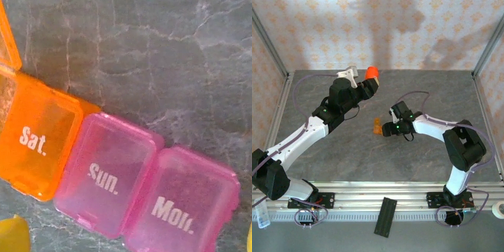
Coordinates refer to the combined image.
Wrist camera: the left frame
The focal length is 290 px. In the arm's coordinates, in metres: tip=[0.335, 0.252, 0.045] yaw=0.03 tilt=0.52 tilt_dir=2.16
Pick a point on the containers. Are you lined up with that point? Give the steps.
Containers: pixel (99, 171)
Spot straight below the gripper: (142, 228)
Error right in the image ≈ -0.015 m
Error up in the image ≈ 0.018 m
Image right, in the arm's axes = (cos(yaw), sin(yaw)) = (cos(0.03), sin(0.03)) = (1.000, 0.030)
Image up, in the arm's axes = (-sin(yaw), cos(yaw)) = (-0.030, 1.000)
Move = error right · image right + error up · image up = -0.015 · (1.000, 0.030) + 0.018 · (-0.030, 1.000) = (-0.016, 0.018) m
Target = tip + move = (0.335, 0.252) + (-0.016, 0.018) = (0.319, 0.270) m
Length of the move = √((-0.016)² + 0.018²) = 0.024 m
Lined up (within 0.02 m)? 0.024 ≥ 0.02, so no
